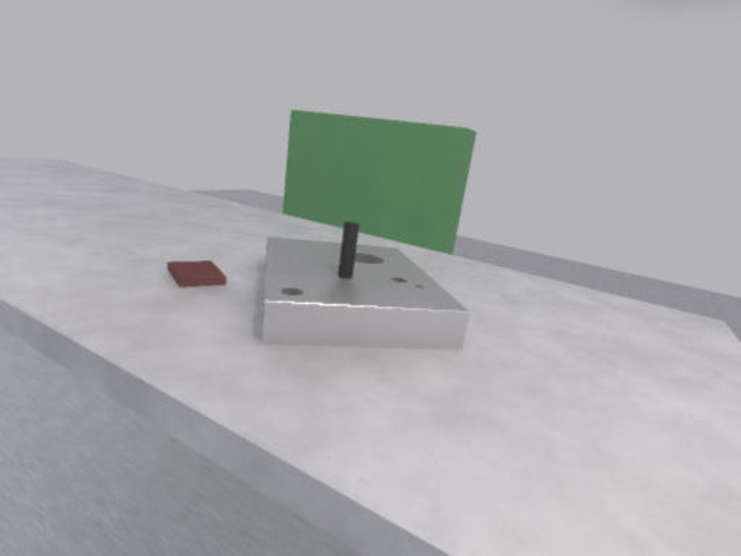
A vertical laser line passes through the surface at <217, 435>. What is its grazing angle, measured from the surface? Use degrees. 0
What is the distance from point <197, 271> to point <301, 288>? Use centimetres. 14.6
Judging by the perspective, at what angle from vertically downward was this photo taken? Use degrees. 74
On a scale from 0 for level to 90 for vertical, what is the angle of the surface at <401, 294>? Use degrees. 0
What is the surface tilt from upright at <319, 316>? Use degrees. 0
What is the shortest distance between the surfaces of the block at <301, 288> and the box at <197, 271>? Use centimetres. 3.7
